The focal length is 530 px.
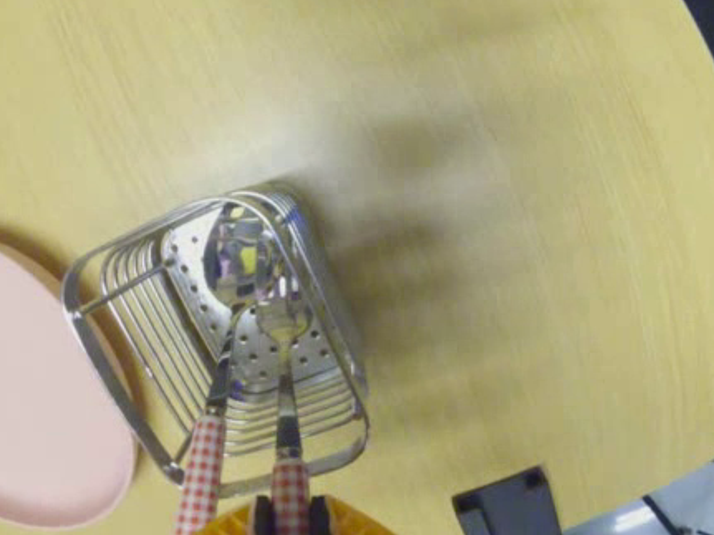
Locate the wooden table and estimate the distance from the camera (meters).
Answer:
(398, 28), 0.230 meters

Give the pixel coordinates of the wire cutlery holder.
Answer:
(100,302)

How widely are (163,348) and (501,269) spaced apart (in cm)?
17.6

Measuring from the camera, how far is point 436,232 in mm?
252

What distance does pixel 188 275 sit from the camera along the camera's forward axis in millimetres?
244

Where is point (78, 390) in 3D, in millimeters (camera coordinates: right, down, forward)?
(-149, 77, 254)

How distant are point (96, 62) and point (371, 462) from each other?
0.283m

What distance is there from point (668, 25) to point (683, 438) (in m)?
0.287

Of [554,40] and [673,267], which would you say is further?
[673,267]

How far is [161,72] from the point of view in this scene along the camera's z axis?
0.752 feet

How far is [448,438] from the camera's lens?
275 mm

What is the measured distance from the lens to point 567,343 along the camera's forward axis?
267 mm

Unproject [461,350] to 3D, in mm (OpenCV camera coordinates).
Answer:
(53, 48, 265)

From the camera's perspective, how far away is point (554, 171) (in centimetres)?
24.8

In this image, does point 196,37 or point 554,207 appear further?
point 554,207

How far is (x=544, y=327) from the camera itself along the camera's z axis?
10.40 inches

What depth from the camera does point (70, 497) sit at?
0.262 metres

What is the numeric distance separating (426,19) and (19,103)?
0.213 m
